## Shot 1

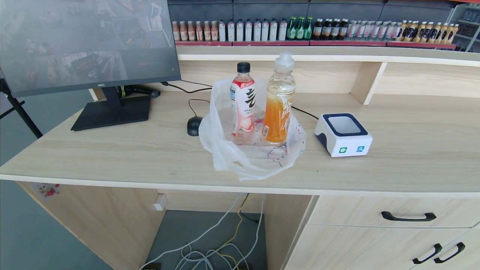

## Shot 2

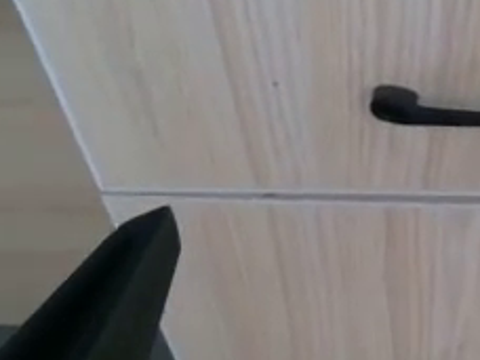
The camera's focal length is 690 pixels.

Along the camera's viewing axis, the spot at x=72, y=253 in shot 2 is 131 centimeters out.
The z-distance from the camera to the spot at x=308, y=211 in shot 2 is 38 centimeters.
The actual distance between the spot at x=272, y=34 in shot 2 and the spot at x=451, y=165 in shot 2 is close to 11 centimeters.
